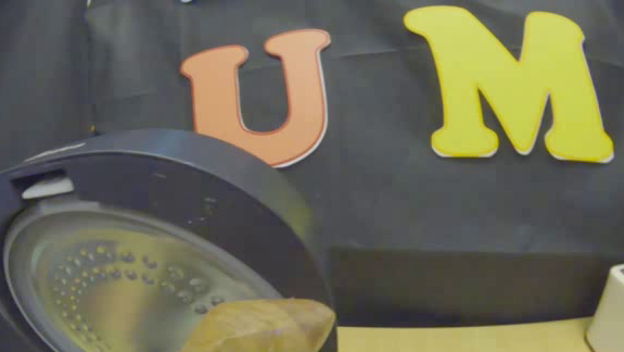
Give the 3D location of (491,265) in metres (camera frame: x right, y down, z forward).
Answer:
(0.346, 0.160, 0.575)

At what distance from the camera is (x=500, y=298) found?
580mm

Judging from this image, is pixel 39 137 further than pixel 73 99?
No

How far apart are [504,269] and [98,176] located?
2.198 ft

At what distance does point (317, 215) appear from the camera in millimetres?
667

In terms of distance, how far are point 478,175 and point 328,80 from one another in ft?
1.086

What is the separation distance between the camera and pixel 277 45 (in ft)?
2.236

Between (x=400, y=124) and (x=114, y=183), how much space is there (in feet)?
1.922

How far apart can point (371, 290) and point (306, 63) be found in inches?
20.22

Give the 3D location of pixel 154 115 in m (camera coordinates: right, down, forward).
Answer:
(-0.354, -0.173, 0.751)

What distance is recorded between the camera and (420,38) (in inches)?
23.19

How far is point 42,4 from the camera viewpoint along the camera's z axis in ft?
2.267

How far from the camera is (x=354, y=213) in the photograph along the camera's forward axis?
646mm

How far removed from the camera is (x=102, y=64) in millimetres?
803

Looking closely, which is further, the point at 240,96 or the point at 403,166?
the point at 240,96

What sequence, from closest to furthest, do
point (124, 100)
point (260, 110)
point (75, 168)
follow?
point (75, 168), point (260, 110), point (124, 100)

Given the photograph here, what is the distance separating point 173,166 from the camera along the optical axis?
0.086 m

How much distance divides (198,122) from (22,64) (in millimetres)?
539

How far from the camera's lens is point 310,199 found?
0.668 m

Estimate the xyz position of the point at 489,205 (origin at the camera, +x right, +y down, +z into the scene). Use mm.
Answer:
(325, 40, 572)

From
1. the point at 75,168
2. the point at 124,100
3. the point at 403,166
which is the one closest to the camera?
the point at 75,168

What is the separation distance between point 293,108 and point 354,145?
0.142 m

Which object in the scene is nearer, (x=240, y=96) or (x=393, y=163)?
(x=393, y=163)
